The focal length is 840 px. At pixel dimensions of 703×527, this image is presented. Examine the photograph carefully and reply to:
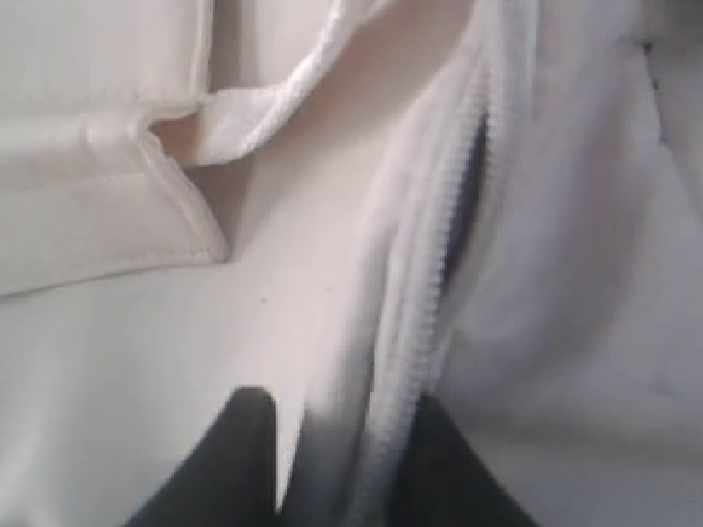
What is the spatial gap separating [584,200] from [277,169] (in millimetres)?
66

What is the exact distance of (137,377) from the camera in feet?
0.57

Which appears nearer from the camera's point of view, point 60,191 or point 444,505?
point 444,505

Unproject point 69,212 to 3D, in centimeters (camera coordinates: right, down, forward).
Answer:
(-6.3, -1.2, 18.8)

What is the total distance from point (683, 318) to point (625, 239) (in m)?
0.01

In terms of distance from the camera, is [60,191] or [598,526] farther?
[60,191]

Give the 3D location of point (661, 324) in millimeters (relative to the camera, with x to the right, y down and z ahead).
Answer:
(49, 10, 137)

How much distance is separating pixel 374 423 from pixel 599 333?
0.05 metres

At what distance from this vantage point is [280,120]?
0.16 m

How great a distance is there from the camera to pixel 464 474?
94 mm

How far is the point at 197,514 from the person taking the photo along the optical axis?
0.275 feet

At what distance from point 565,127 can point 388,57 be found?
4.4 cm

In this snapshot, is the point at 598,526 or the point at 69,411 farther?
the point at 69,411

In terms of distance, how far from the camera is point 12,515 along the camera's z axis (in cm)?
17.3

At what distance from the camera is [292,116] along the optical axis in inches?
6.75

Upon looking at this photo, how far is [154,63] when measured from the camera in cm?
18.7

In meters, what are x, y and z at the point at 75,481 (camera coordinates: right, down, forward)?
(-0.055, 0.044, 0.171)

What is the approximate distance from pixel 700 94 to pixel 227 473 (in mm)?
104

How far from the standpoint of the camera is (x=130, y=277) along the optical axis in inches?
7.31

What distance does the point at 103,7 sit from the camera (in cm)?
19.5

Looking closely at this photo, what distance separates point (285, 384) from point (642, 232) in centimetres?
6.9

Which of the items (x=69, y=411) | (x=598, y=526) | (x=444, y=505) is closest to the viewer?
(x=444, y=505)

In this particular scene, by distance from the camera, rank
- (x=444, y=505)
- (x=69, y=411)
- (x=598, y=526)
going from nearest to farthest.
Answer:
1. (x=444, y=505)
2. (x=598, y=526)
3. (x=69, y=411)
